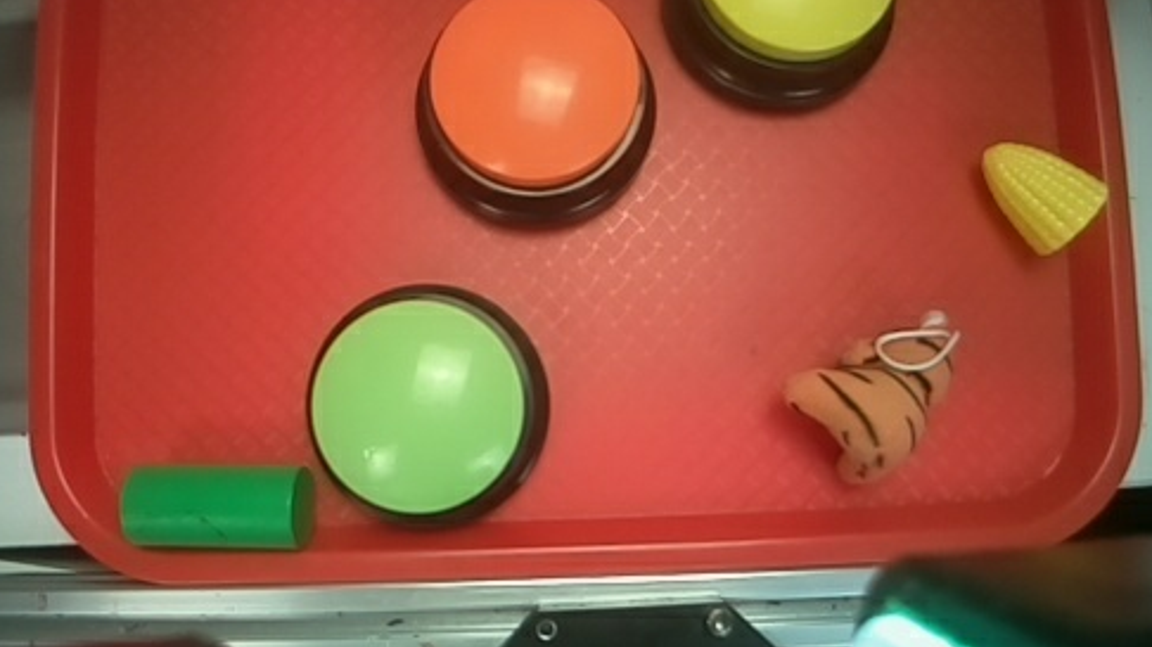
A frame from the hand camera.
the green button at (425, 401) span across = 70 millimetres
distance the tray at (228, 131) to the green button at (425, 401) = 138 millimetres
the green button at (425, 401) depth (from camera) = 254 millimetres
